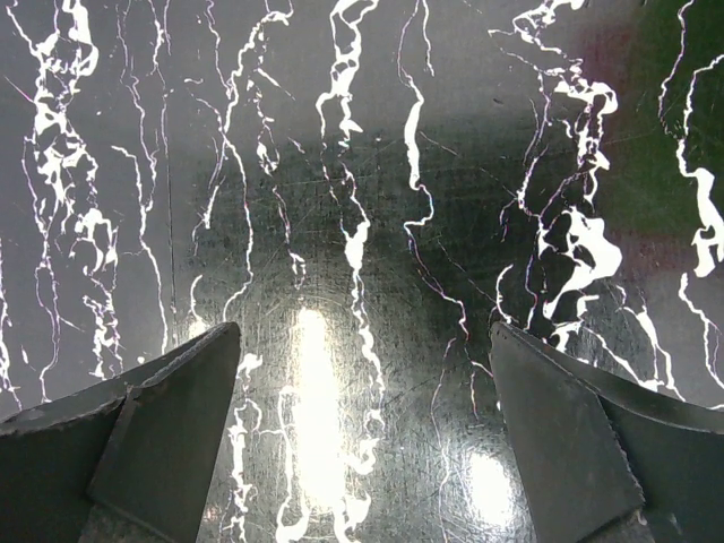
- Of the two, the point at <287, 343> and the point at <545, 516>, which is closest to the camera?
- Of the point at <287, 343> and the point at <545, 516>, the camera is closer to the point at <545, 516>.
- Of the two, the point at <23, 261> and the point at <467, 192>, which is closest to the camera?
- Of the point at <23, 261> and the point at <467, 192>, the camera is closer to the point at <467, 192>.
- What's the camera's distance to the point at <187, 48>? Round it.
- The point at <187, 48> appears at a camera distance of 0.28 m.
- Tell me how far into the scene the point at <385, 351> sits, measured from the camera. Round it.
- The point at <385, 351> sits 0.25 m from the camera.
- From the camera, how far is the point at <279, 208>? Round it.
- In camera coordinates, the point at <279, 208> has a depth of 0.27 m.
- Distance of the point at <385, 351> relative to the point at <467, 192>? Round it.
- Straight-line distance, the point at <467, 192> to the point at <385, 351>: 0.10 m.
